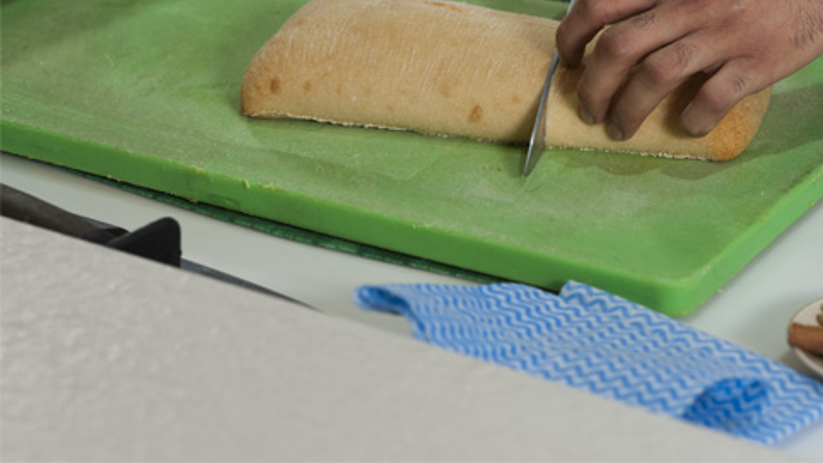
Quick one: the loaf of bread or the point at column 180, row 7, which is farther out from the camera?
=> point at column 180, row 7
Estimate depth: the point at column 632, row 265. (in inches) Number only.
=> 38.7
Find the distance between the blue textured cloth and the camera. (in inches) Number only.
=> 35.8
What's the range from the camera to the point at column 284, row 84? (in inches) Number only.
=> 44.6
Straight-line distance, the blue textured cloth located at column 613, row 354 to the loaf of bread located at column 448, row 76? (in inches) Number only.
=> 10.6
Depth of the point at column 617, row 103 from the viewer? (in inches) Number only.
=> 42.7
